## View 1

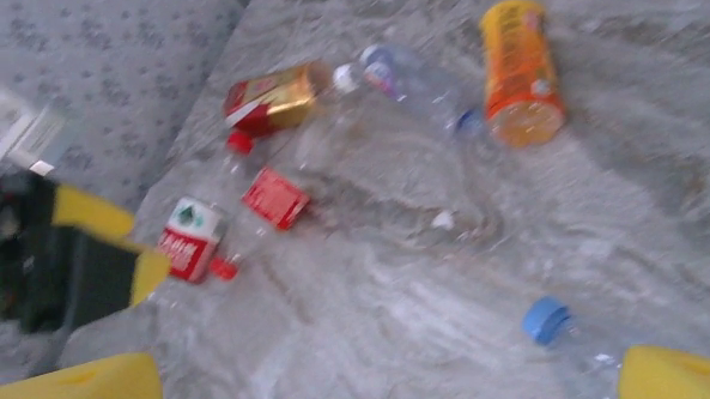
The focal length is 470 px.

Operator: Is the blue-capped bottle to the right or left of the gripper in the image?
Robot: right
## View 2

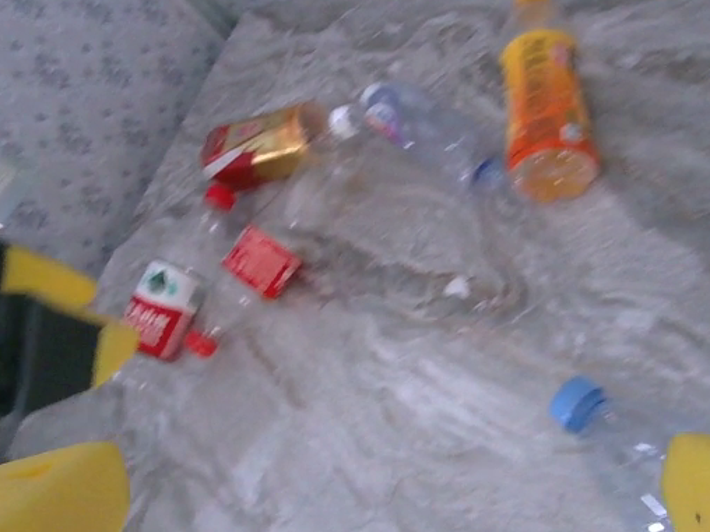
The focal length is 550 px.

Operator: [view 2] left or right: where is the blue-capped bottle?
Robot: right
